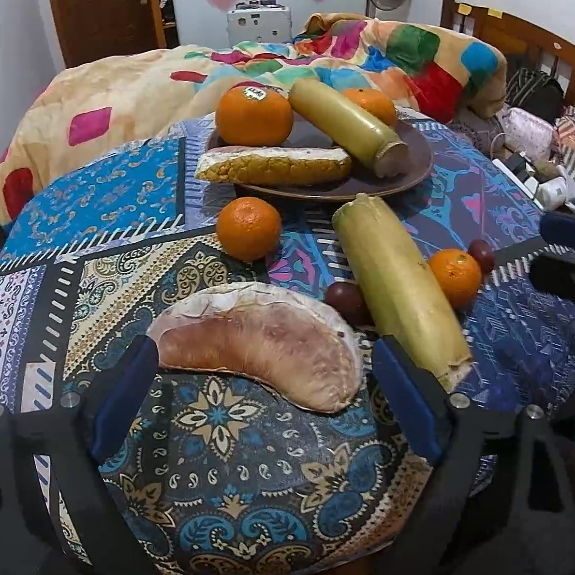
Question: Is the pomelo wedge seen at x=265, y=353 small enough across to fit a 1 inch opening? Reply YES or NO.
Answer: NO

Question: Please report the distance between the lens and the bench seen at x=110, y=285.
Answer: 6.7 inches, roughly.

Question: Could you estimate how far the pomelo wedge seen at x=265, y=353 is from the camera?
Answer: It's about 4.8 inches away.

